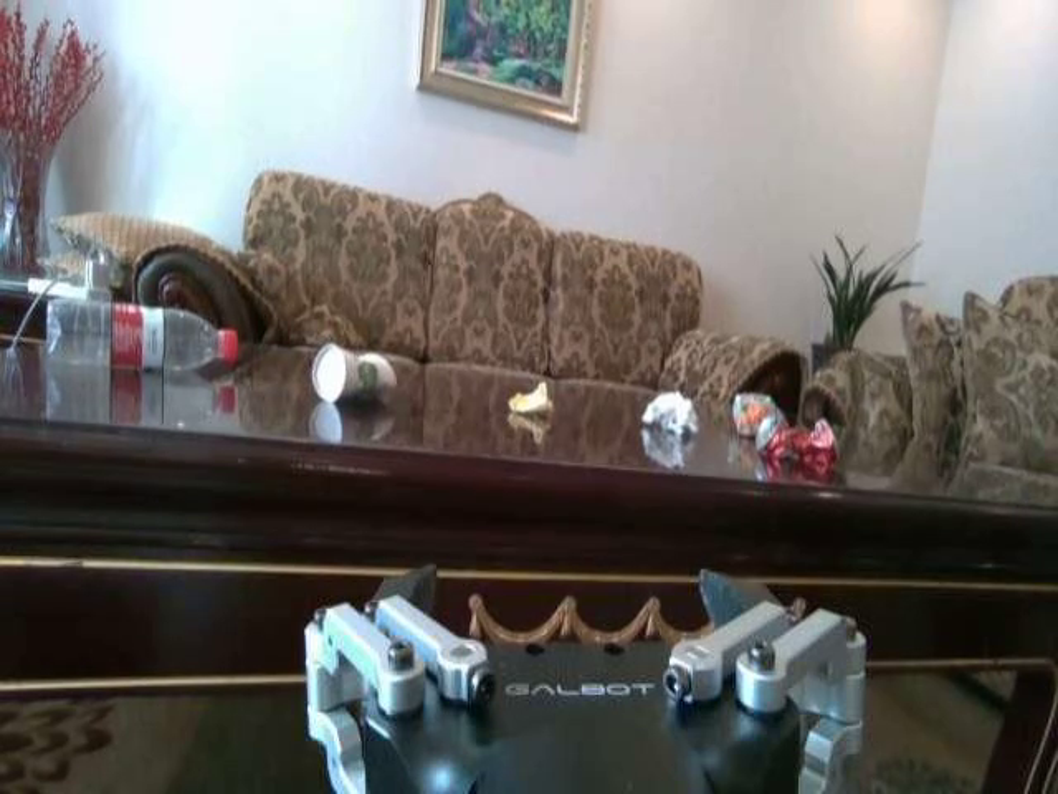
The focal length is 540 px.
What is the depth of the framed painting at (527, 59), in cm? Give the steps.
Real size ~ 81.3 cm
Opposite edges: (420, 51), (588, 65)
Apparent size = sqrt((588 - 420)**2 + (65 - 51)**2) = 169 px
Distance from the camera = focal length * real size / apparent size = 540 * 81.3 / 169 = 259.8 cm
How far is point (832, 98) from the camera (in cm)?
301.7
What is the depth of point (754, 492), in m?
0.642
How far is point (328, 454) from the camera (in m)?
0.513
